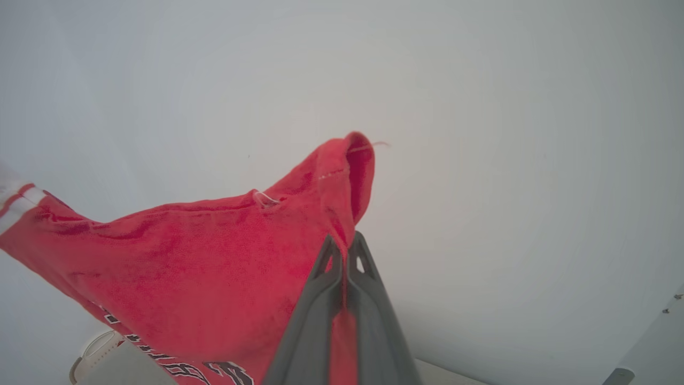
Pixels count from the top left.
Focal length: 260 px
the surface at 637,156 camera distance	278 mm
